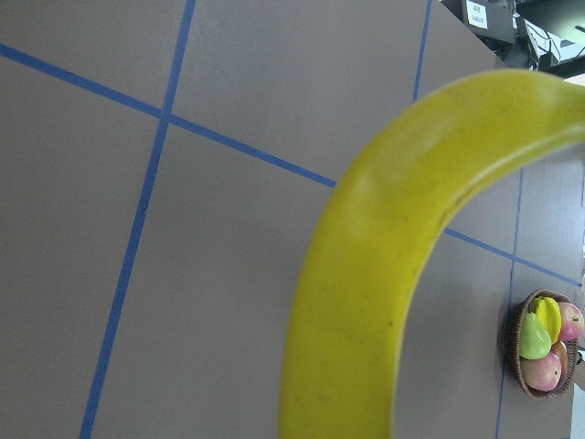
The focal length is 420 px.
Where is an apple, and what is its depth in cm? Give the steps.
Position in the image: (573, 325)
Edges: (571, 304), (571, 339)
Size in pixels = 339 - 304 = 35 px
Actual size: about 7.7 cm
Depth = focal length * actual size / size in pixels = 420 * 7.7 / 35 = 92.4 cm
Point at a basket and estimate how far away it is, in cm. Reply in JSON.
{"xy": [513, 349], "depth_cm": 85.8}
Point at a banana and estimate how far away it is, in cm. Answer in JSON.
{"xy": [482, 127], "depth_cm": 11.7}
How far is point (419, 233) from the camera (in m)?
0.116
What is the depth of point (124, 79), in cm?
42.3
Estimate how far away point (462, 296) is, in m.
0.788
